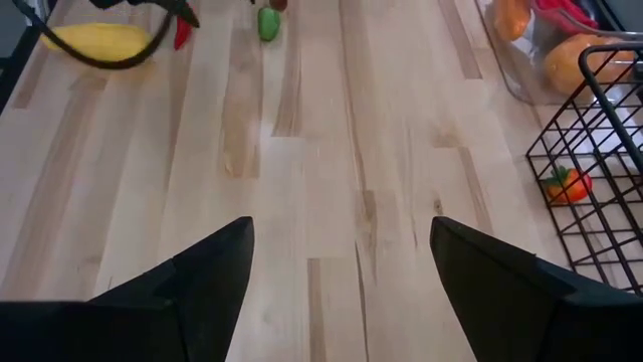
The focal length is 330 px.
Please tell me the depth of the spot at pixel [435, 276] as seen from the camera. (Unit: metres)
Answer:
The depth is 0.284 metres.
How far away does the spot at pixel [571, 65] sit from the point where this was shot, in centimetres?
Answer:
Roughly 34.4 centimetres.
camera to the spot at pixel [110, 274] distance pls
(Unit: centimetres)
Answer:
27.3 centimetres or so.
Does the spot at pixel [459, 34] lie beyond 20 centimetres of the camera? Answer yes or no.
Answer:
yes
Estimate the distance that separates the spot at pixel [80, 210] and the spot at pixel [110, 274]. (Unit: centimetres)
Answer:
Roughly 7.1 centimetres.
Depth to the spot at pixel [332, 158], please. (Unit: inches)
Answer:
It's about 13.2 inches away.
